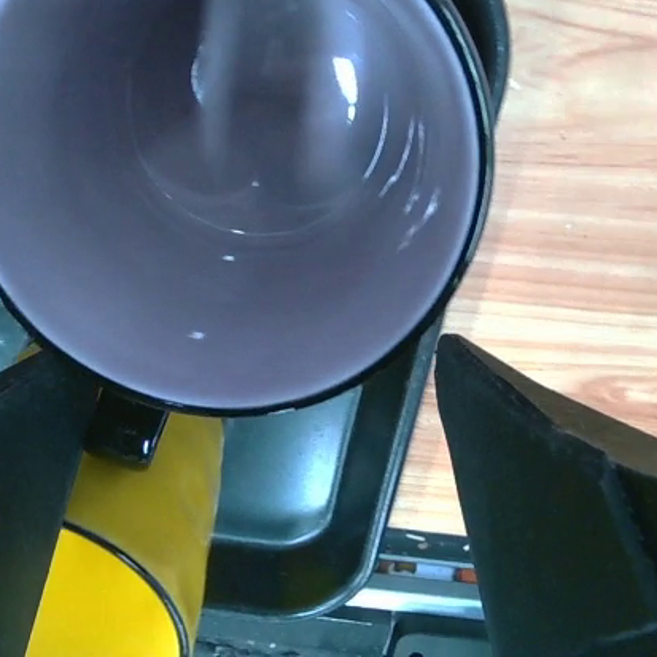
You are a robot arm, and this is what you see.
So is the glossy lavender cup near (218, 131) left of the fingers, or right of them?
left
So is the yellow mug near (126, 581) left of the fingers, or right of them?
left
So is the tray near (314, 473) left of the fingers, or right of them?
right
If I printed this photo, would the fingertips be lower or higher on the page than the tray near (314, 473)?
higher
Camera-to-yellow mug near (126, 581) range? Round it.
about 14 centimetres
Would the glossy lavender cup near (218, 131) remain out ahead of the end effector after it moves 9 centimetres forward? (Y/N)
N
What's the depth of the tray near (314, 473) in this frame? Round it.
about 23 centimetres
